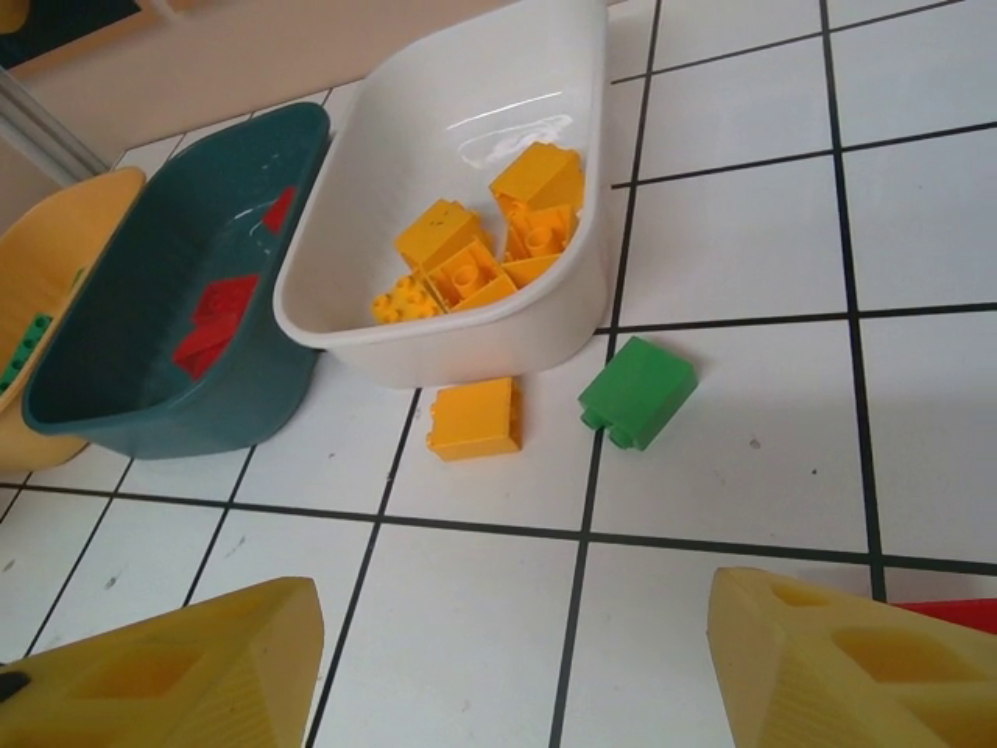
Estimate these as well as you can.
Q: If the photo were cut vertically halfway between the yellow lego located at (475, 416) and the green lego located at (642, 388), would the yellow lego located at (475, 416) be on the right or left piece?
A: Left
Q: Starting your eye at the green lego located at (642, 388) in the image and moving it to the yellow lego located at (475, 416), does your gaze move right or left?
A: Left
